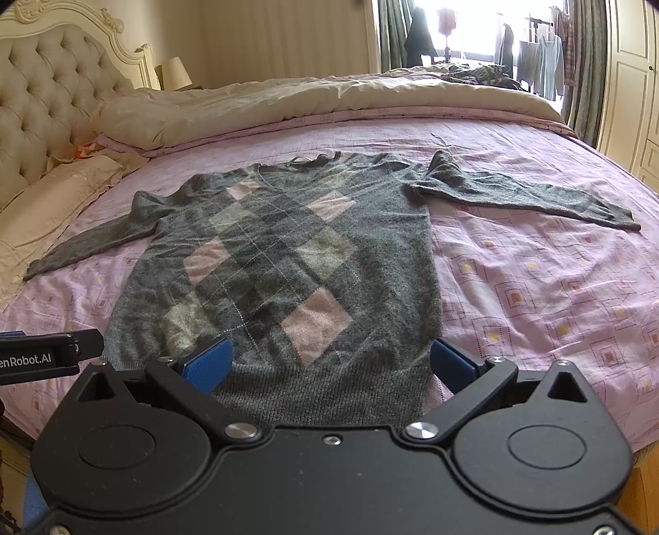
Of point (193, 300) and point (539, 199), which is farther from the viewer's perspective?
point (539, 199)

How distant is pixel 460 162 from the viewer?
1.642 ft

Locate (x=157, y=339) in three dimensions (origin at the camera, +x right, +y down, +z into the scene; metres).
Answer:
(-0.175, 0.070, 0.265)

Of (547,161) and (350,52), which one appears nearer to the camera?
(547,161)

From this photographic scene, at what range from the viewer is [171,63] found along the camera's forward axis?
1456 mm

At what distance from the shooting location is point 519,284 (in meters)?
0.27

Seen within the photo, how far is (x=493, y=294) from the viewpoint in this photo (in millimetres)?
263

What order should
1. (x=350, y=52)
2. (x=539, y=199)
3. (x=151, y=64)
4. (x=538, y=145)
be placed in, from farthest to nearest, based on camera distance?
(x=350, y=52), (x=151, y=64), (x=538, y=145), (x=539, y=199)

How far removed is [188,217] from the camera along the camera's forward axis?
17.03 inches

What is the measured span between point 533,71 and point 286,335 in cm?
240.5

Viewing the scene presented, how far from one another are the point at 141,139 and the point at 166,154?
0.12 metres

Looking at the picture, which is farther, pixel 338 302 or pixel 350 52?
pixel 350 52

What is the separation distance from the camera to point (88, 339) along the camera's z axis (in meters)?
0.14

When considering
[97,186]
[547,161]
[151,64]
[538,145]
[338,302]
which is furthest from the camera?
[151,64]

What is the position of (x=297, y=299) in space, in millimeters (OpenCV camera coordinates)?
(-34, 29, 288)

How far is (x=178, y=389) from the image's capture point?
0.225 feet

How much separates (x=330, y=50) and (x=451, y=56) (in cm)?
93.7

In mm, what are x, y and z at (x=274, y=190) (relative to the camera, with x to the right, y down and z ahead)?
(-92, -122, 462)

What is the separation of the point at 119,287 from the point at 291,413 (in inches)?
11.36

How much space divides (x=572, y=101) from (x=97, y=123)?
2.83 metres

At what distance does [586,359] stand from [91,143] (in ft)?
4.80

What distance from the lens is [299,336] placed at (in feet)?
0.84

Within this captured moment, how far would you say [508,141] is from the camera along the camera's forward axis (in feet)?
1.98
